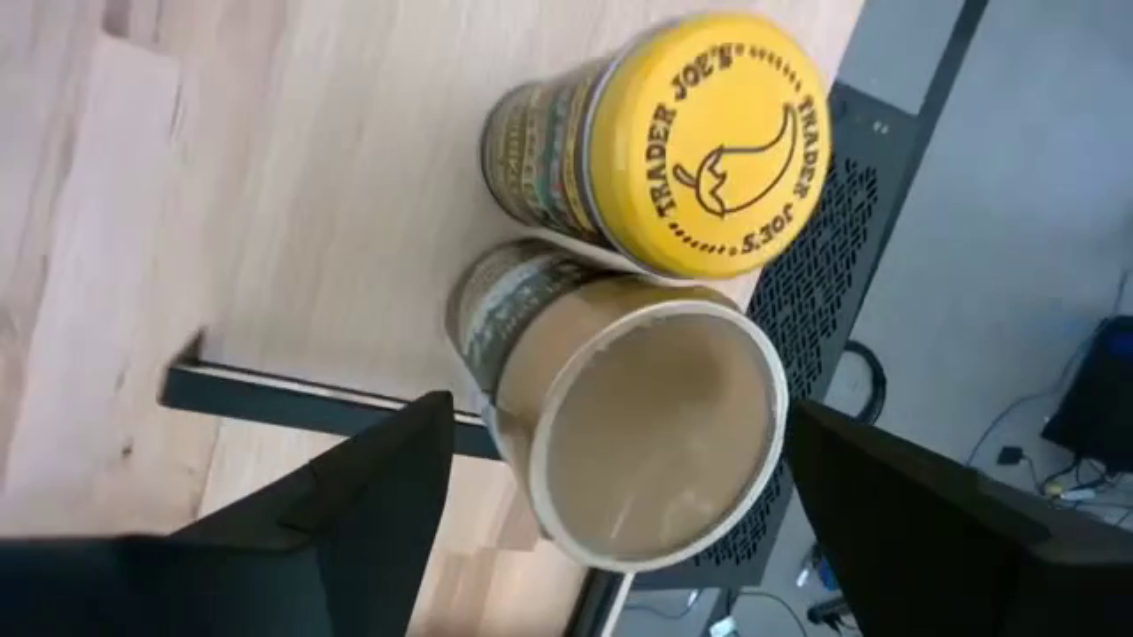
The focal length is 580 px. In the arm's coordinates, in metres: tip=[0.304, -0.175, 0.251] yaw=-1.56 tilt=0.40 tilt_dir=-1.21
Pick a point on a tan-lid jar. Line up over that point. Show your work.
Tan-lid jar: pixel (638, 425)
Going straight down, the gripper lands at: (614, 412)
Gap right in the picture ~ 0.006 m
Gap up in the picture ~ -0.004 m
Picture right, in the arm's axes = (cos(yaw), sin(yaw)) = (cos(-1.56), sin(-1.56)) = (0.011, -1.000)
Picture up, in the arm's axes = (-sin(yaw), cos(yaw)) = (1.000, 0.011)
Move = gap right * picture right + gap up * picture up = 0.006 * (0.011, -1.000) + (-0.004) * (1.000, 0.011) = (-0.004, -0.006) m
Goal = tip + move = (0.304, -0.175) + (-0.004, -0.006) = (0.300, -0.181) m
Distance to move = sqrt((-0.004)**2 + (-0.006)**2) = 0.007 m
Lined up to begin with (within 0.02 m)? 0.007 < 0.02, so yes
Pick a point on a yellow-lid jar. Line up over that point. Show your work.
Yellow-lid jar: pixel (709, 131)
Going straight down, the gripper lands at: (614, 412)
Gap right in the picture ~ 0.012 m
Gap up in the picture ~ 0.052 m
Picture right, in the arm's axes = (cos(yaw), sin(yaw)) = (cos(-1.56), sin(-1.56)) = (0.011, -1.000)
Picture up, in the arm's axes = (-sin(yaw), cos(yaw)) = (1.000, 0.011)
Move = gap right * picture right + gap up * picture up = 0.012 * (0.011, -1.000) + 0.052 * (1.000, 0.011) = (0.052, -0.011) m
Goal = tip + move = (0.304, -0.175) + (0.052, -0.011) = (0.356, -0.186) m
Distance to move = sqrt(0.052**2 + (-0.011)**2) = 0.053 m
Lined up to begin with (within 0.02 m)? 0.053 >= 0.02, so no
